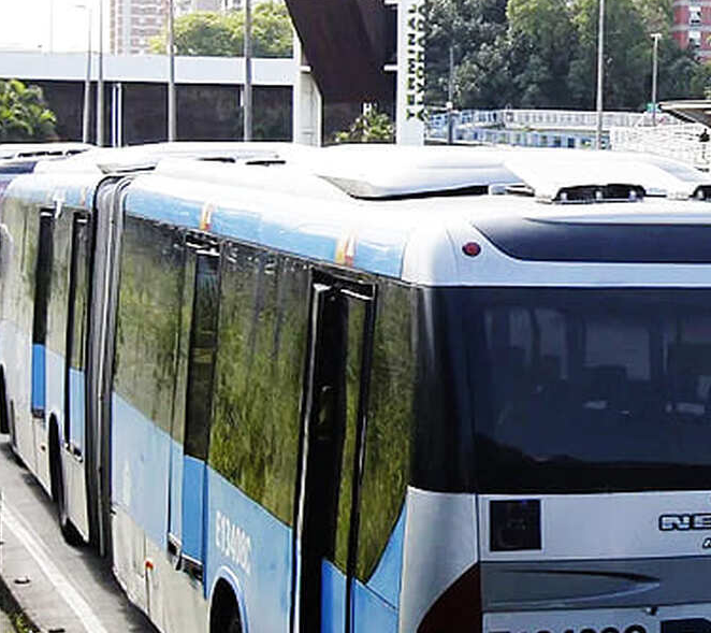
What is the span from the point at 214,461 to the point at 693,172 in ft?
10.3

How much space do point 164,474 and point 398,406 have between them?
3.99m

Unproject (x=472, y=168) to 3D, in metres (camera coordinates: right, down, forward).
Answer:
(0.45, -0.57, 7.85)

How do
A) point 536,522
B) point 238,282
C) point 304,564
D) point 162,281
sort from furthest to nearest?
point 162,281, point 238,282, point 304,564, point 536,522

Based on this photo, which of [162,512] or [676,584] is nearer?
[676,584]

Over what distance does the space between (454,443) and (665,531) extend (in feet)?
2.40

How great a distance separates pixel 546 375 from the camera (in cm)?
626

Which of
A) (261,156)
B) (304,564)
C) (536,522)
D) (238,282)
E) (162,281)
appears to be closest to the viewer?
(536,522)

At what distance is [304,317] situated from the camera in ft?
25.0

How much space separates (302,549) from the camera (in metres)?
7.35

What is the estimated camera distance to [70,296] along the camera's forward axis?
46.0 feet

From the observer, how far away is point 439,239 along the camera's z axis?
20.7 ft

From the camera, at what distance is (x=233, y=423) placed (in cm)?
868

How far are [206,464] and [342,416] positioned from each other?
228cm

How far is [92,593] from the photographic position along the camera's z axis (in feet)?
42.9

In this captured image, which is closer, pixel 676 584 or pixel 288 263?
pixel 676 584

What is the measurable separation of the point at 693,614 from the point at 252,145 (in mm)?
8235

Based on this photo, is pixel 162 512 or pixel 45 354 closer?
pixel 162 512

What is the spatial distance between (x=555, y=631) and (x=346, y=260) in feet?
5.34

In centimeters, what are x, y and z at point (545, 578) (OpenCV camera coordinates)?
(58, 80, 615)

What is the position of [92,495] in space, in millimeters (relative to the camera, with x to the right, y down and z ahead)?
(-1669, 1141, 12966)

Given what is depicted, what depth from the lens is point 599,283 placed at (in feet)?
20.7

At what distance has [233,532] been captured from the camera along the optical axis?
861 centimetres
